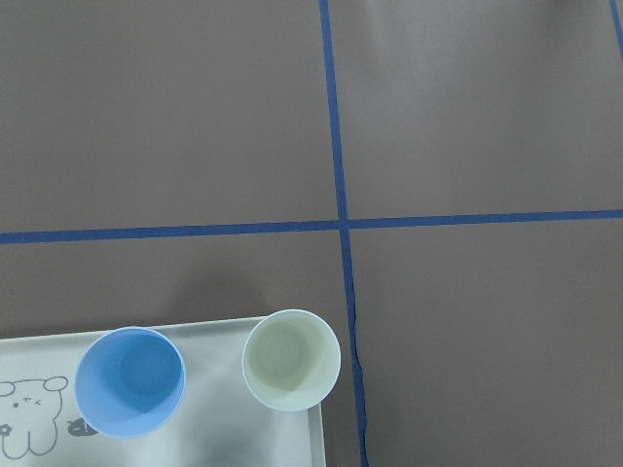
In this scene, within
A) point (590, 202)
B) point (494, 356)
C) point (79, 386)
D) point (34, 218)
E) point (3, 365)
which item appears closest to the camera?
point (79, 386)

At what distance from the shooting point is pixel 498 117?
1.715ft

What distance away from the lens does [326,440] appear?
1.386 feet

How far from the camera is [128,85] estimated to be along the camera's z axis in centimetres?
44.7

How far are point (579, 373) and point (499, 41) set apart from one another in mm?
390

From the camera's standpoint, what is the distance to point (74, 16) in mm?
450

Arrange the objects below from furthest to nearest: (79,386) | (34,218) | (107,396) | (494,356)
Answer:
(494,356) > (34,218) > (107,396) > (79,386)

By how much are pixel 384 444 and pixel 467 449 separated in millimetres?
87

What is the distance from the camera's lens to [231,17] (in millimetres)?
481

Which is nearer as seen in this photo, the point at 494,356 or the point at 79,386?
the point at 79,386

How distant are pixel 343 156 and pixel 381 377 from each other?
0.746ft

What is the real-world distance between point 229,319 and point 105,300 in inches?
4.40

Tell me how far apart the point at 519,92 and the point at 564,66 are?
78mm

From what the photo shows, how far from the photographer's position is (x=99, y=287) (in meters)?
0.409

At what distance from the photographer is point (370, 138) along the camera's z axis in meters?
0.487

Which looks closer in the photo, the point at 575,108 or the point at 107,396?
the point at 107,396

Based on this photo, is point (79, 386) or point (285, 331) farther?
point (285, 331)

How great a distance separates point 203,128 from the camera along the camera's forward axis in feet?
1.490

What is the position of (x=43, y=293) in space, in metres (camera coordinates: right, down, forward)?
(-0.238, 0.051, 0.399)

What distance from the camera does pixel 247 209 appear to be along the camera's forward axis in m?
0.448

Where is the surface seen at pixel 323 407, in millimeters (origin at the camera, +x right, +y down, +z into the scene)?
(11, 162, 428)

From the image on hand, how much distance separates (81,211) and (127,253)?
0.057 meters

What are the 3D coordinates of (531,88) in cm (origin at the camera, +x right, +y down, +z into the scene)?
(26.2, -17.7, 53.9)
